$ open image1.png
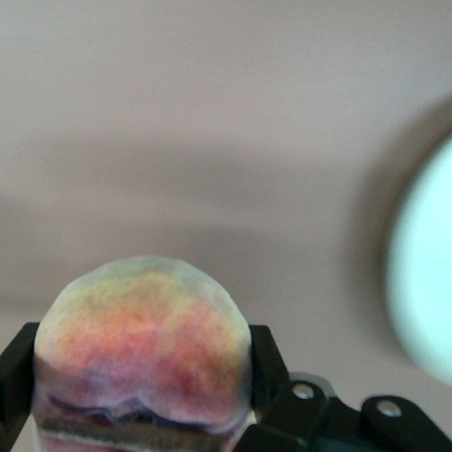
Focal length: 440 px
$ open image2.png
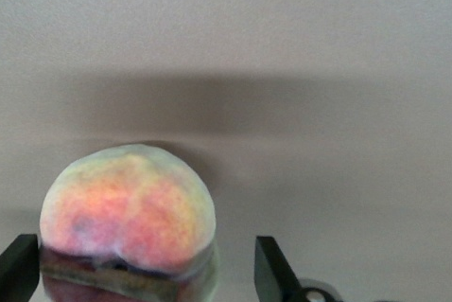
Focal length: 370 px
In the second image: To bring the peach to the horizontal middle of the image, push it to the right.
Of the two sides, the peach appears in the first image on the left.
